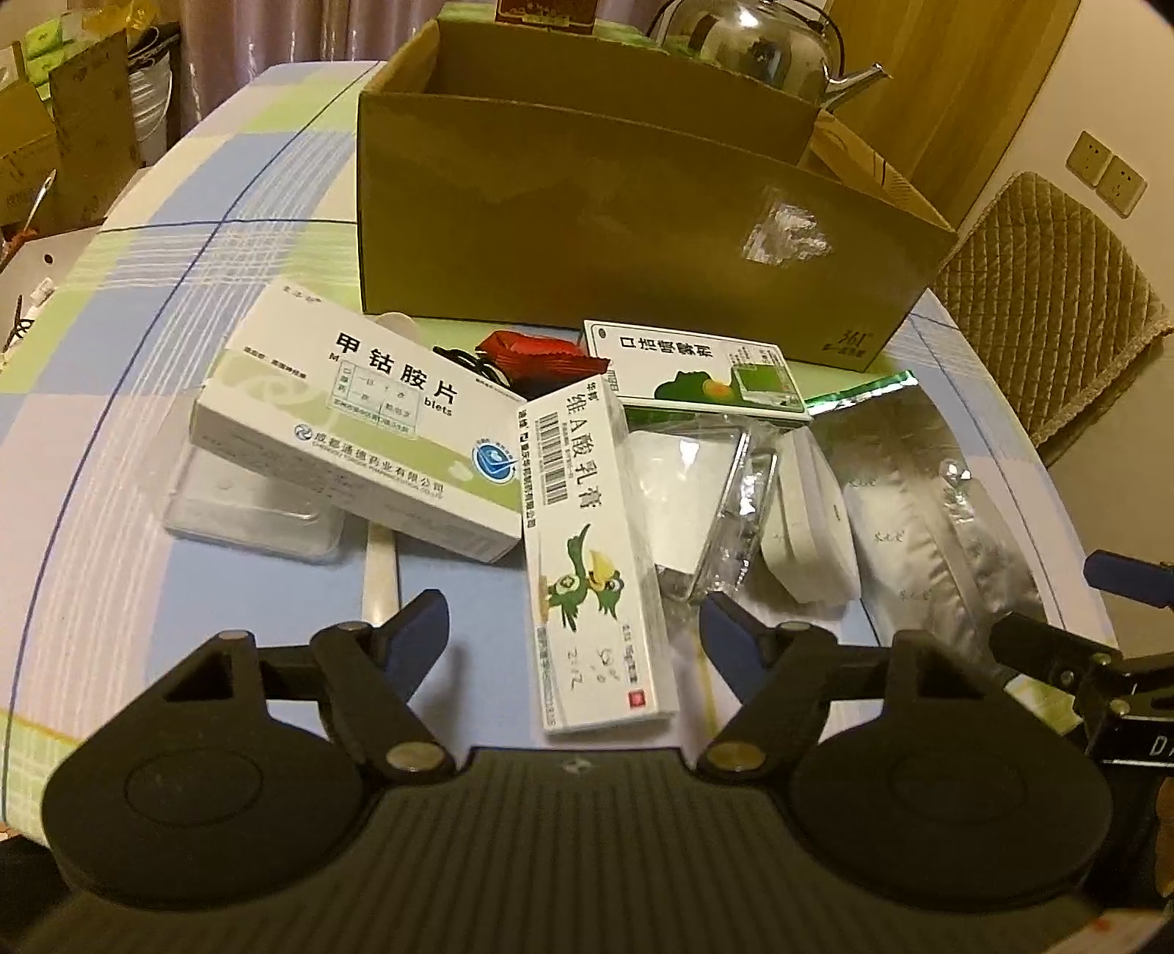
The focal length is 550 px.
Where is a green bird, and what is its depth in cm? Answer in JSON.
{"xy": [569, 591], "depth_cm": 17.5}
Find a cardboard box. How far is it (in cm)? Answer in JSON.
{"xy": [544, 177], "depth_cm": 22.1}
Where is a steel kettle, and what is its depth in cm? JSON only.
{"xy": [768, 41], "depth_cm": 47.7}
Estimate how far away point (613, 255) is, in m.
0.262
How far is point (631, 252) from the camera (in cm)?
26.1
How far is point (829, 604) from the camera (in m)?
0.215
